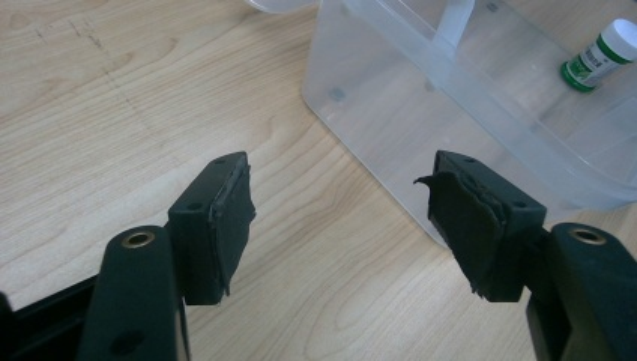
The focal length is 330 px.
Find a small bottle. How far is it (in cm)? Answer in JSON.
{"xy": [601, 53], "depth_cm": 29.9}
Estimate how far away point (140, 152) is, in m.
0.20
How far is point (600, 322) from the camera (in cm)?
4.9
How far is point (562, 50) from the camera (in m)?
0.36
